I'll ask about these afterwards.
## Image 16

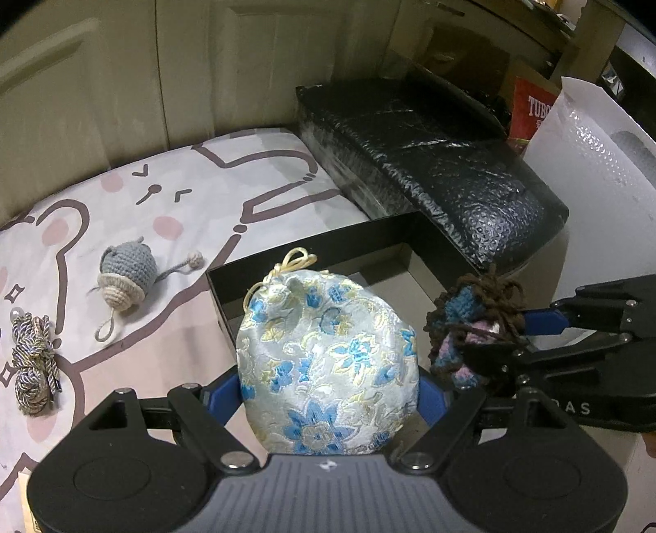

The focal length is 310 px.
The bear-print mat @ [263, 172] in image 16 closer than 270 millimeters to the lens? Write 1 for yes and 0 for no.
0
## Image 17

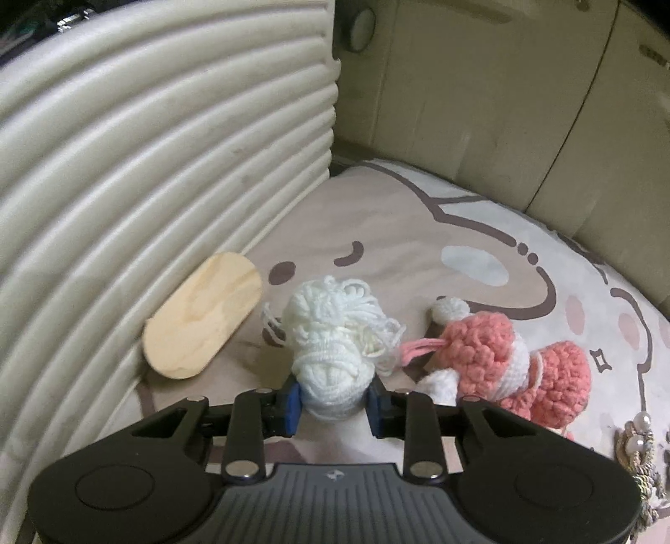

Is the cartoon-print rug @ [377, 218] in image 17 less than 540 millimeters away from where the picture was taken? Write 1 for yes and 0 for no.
1
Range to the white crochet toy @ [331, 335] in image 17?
Roughly 130 millimeters
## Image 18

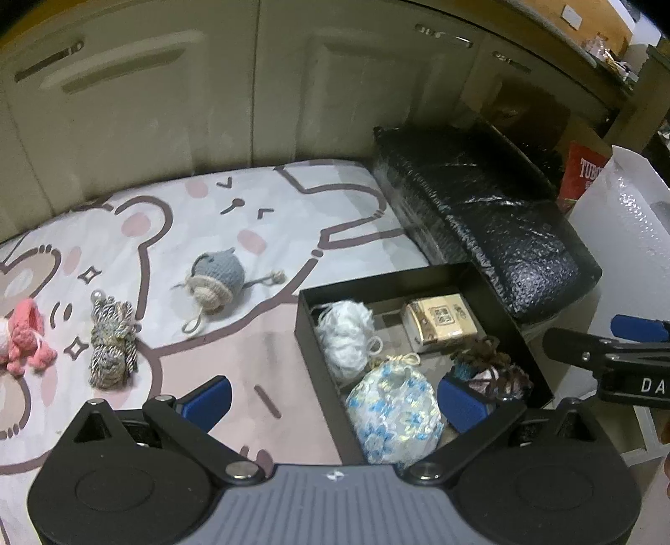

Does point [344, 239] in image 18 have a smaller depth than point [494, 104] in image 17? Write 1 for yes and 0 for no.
0
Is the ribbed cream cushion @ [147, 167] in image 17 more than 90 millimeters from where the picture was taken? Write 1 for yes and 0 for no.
1
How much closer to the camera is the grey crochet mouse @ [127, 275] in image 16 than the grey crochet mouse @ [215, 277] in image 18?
71 millimeters
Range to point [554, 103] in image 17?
Roughly 195 millimeters
